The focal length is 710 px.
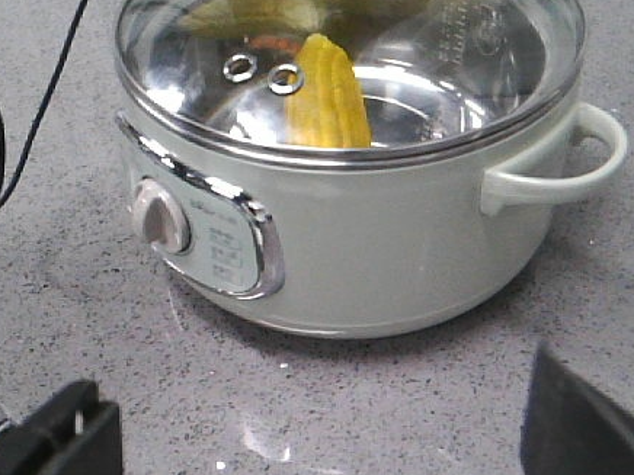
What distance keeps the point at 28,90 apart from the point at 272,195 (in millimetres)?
362

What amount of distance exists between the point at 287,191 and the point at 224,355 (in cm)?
12.7

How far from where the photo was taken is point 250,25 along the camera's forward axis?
442 millimetres

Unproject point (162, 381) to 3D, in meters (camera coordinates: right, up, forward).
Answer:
(-0.082, -0.076, 0.379)

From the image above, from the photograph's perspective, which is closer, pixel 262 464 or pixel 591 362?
pixel 262 464

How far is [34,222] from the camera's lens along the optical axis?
0.47 m

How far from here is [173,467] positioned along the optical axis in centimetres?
34.4

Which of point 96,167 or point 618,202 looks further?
point 96,167

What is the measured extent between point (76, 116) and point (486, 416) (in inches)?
14.85

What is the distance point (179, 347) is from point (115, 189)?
0.15 meters

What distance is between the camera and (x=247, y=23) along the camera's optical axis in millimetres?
440

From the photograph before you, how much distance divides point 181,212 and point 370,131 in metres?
0.14

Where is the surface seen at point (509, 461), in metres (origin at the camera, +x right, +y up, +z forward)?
(0.091, -0.106, 0.343)

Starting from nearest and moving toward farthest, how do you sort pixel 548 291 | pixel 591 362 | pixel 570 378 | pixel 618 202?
pixel 570 378, pixel 591 362, pixel 548 291, pixel 618 202

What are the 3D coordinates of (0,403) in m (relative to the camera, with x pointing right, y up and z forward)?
(-0.164, -0.086, 0.373)

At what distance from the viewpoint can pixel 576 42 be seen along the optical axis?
13.48 inches

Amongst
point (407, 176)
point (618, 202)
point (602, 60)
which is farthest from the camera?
point (602, 60)

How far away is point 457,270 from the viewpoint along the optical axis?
0.34 metres

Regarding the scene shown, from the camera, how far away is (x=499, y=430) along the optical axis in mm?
354

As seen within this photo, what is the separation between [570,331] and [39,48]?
19.44 inches

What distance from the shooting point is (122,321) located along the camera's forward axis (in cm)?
40.8

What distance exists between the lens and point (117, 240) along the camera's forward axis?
0.45 meters

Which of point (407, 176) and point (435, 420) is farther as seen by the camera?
point (435, 420)
